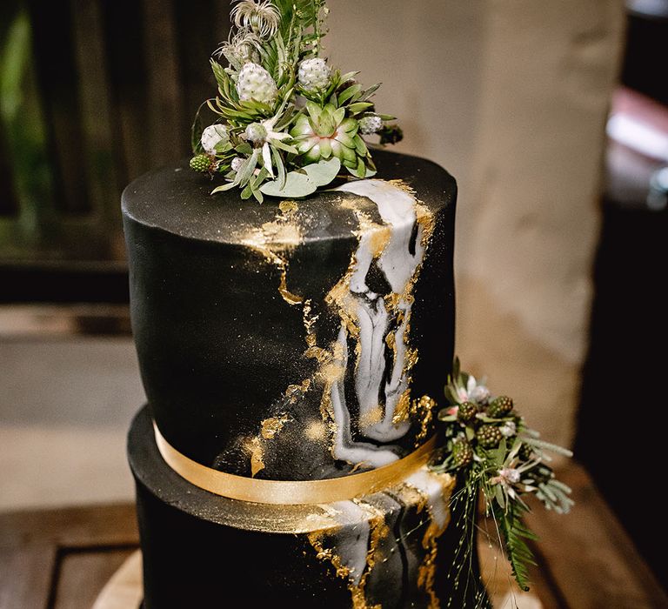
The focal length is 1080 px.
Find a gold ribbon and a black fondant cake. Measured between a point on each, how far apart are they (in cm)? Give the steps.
Gold ribbon: pixel (291, 487), depth ≈ 58.8 cm
Black fondant cake: pixel (293, 388), depth ≈ 56.3 cm
Difference in the image plane ≈ 5.6 cm
Depth difference = 58.8 - 56.3 = 2.5 cm
Distance = √(difference in the image plane² + depth difference²) = √(5.6² + 2.5²) = 6.1 cm
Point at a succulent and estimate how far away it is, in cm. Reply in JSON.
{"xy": [331, 138], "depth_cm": 57.5}
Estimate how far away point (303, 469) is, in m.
0.583
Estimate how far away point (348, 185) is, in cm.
58.4
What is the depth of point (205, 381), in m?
0.570
